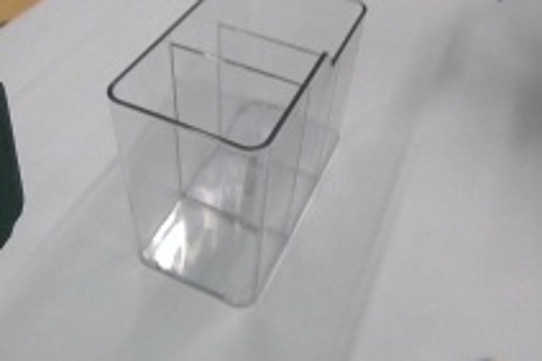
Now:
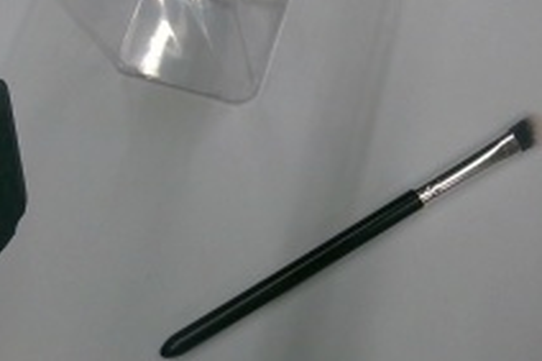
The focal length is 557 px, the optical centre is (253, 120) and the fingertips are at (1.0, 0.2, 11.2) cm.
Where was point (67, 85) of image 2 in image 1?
[89, 270]
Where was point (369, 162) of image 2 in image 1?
out of view
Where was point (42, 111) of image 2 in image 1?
[63, 285]
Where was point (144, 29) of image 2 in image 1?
[172, 232]
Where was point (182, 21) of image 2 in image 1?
[204, 233]
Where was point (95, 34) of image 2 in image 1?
[137, 222]
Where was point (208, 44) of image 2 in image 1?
[222, 254]
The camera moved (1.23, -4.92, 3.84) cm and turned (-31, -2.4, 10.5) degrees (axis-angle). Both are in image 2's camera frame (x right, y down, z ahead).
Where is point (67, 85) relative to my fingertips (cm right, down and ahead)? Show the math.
Match in image 1: (89, 270)
Lens distortion: small
Without the rotation = (89, 270) rotated by (31, 2.4, -10.5) degrees = (117, -12)
Parallax in y = -12 - 85 = -97 px
Pixels from centre = -12 - 120 = -132 px
Depth = (focal length × move down - pixels from centre × move ahead) / parallax = (557 × (-4.92) - (-132) × 3.84) / (-97) = (-2740.44 - (-506.88)) / (-97) = -2233.56 / (-97) = 23.0 cm
Right of the camera = (x - centre x) × depth / focal length = (67 - 253) × 23.0 / 557 = -7.7 cm
Down from the camera = (y - centre y) × depth / focal length = (85 - 120) × 23.0 / 557 = -1.4 cm
From the fingertips = (right, down, depth) - fingertips = (-7.7, -1.4, 23.0) - (1.0, 0.2, 11.2) = (-8.7, -1.6, 11.8) cm
If I closed now, would that point be between the fingertips? no
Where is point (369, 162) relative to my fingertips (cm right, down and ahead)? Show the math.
Match in image 1: out of view, so can't triangulate
Depth by eye ≈ 20.3 cm
Right of the camera = (x - centre x) × depth / focal length = (369 - 253) × 20.3 / 557 = 4.2 cm
Down from the camera = (y - centre y) × depth / focal length = (162 - 120) × 20.3 / 557 = 1.5 cm
From the fingertips = (right, down, depth) - fingertips = (4.2, 1.5, 20.3) - (1.0, 0.2, 11.2) = (3.2, 1.3, 9.1) cm
If I closed now, would that point be between the fingertips? no
